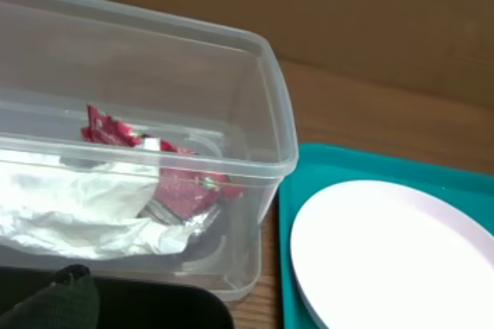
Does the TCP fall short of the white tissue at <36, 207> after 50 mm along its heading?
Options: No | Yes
Yes
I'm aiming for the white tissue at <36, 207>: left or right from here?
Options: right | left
left
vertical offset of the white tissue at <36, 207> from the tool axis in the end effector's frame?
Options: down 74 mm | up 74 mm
down 74 mm
